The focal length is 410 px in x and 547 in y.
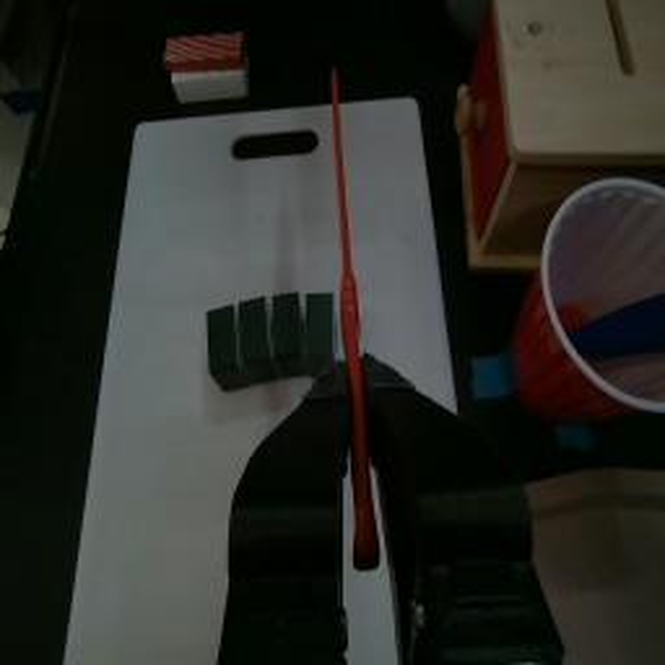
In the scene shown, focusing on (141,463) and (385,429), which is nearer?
(385,429)

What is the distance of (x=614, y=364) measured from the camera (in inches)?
10.10

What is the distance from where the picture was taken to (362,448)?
11.3cm

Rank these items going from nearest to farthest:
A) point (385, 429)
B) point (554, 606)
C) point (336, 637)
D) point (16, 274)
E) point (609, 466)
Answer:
point (336, 637) → point (385, 429) → point (554, 606) → point (609, 466) → point (16, 274)

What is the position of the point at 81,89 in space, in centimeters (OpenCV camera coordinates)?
(-26.1, -18.8, 41.5)

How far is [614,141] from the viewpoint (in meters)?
0.24

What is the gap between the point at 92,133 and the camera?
0.40m

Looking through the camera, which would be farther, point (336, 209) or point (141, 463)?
point (336, 209)

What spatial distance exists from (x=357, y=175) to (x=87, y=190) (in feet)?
0.82

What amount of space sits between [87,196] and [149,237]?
2.99 inches

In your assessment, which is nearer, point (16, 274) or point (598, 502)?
point (598, 502)

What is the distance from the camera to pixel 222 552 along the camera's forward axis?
0.28 metres

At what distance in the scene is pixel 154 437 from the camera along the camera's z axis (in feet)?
0.99

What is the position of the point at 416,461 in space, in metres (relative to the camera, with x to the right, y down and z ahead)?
(0.016, 0.019, 0.080)

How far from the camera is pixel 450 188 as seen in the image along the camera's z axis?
1.185 feet

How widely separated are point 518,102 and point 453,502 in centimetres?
23.8

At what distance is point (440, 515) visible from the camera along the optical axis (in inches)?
2.78

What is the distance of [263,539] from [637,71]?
0.31 metres

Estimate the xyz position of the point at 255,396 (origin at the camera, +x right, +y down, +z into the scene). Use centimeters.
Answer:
(-6.0, 3.6, 30.8)

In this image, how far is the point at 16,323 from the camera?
0.33 metres

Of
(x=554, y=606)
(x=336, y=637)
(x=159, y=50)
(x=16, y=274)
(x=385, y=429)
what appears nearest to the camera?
(x=336, y=637)

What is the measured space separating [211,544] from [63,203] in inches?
10.77

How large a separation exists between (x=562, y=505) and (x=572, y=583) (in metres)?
0.04
